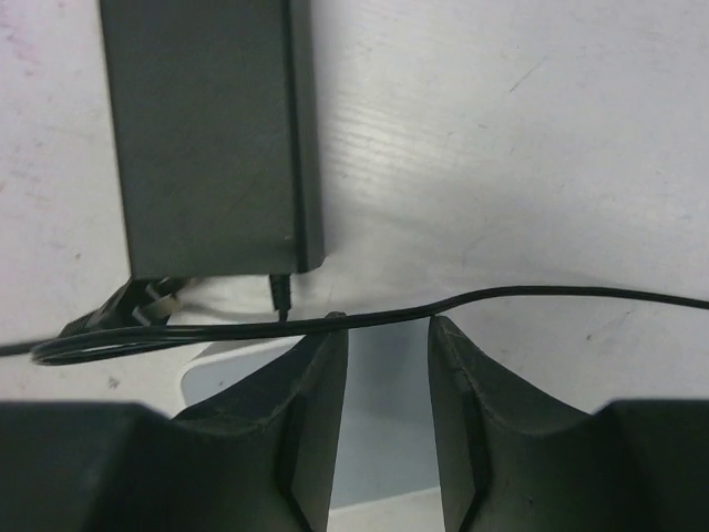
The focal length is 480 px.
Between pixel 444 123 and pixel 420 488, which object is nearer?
pixel 444 123

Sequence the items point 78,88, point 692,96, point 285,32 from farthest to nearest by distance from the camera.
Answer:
point 78,88 > point 692,96 > point 285,32

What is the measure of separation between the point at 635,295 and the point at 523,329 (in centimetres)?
4.5

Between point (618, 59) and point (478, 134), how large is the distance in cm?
5.7

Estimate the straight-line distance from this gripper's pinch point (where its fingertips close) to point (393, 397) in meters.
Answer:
0.054

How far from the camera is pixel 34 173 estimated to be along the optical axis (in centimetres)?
19.2

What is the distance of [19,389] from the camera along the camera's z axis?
0.678 feet

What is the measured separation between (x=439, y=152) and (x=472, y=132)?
0.014 metres

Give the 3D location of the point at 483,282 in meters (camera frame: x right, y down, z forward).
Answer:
(0.050, 0.006, 0.181)

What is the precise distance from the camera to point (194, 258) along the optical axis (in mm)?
154

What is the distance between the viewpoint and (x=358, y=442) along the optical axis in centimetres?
19.5

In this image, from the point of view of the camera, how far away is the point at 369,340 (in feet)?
0.613

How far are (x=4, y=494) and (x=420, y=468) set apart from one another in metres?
0.183

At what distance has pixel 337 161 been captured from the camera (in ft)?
0.591

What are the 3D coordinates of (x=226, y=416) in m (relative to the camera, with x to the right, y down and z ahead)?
(-0.019, 0.022, 0.073)

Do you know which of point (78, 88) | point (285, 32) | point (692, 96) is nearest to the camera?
point (285, 32)

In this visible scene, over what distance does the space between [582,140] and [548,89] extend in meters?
0.022

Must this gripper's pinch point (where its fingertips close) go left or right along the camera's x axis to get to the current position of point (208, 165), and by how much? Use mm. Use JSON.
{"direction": "left", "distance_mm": 54}

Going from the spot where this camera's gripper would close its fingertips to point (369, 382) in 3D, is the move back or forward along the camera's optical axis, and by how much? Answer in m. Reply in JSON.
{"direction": "forward", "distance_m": 0.041}

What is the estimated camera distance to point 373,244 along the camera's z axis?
0.183 m

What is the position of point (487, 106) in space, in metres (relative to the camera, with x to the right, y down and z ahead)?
(0.049, -0.058, 0.172)

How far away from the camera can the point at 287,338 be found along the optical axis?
0.176 m

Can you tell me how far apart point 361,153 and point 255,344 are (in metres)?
0.080

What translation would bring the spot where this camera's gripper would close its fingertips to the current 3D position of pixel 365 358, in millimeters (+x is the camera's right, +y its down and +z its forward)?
(-6, 18, 40)

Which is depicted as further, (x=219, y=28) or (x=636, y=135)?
(x=636, y=135)

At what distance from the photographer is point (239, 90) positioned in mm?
145
